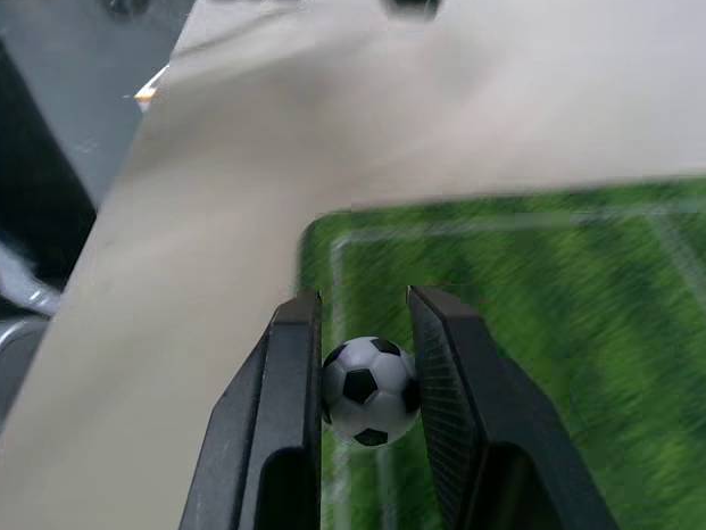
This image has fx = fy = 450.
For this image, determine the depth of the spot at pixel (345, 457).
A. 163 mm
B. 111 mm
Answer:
B
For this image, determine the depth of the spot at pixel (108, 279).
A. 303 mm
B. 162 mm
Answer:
B
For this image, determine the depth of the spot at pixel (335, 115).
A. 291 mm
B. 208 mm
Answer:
B
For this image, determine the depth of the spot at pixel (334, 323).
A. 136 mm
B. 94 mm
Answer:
A
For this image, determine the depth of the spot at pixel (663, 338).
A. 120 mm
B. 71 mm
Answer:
A
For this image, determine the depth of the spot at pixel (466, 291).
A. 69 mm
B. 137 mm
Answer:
B
